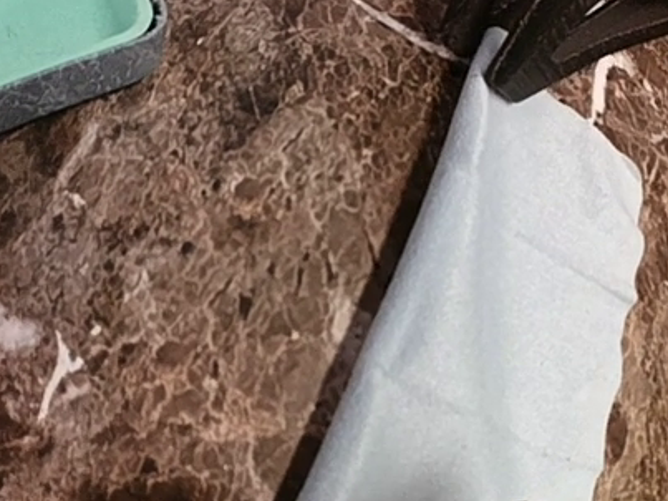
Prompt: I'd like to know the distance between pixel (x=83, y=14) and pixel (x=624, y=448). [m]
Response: 0.18

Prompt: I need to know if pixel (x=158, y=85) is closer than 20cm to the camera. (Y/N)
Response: Y

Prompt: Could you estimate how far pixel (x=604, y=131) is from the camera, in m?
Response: 0.17

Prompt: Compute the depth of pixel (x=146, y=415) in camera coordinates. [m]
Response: 0.11

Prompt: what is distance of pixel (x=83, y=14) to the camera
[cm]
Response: 12

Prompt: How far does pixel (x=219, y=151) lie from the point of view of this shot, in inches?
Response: 5

